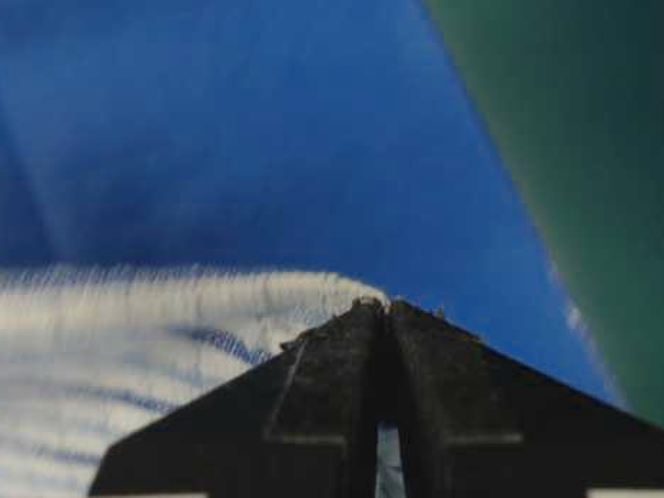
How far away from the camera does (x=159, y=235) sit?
13.98 inches

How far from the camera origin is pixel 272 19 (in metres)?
0.404

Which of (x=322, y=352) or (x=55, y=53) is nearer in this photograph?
(x=322, y=352)

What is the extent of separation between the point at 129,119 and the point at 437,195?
12.6 centimetres

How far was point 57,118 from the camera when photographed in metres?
0.371

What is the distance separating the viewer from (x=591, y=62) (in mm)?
415

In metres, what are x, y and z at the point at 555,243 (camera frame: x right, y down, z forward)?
(0.091, -0.002, 0.375)

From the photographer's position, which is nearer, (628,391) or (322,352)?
(322,352)

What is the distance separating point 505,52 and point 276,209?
13.0cm

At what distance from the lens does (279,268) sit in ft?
1.167

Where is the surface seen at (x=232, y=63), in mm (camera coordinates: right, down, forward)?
(-41, -77, 392)

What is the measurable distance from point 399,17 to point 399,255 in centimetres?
11.5

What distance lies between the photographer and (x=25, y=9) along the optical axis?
0.390 m

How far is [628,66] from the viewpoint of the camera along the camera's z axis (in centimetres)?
41.6

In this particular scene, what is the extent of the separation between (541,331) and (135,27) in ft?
0.681

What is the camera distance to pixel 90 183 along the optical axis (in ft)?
1.184

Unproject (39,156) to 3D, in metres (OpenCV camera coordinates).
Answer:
(-0.112, -0.035, 0.363)

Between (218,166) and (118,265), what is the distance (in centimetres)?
5.6

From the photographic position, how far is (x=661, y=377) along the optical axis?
1.168ft

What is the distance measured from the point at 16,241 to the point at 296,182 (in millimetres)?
108
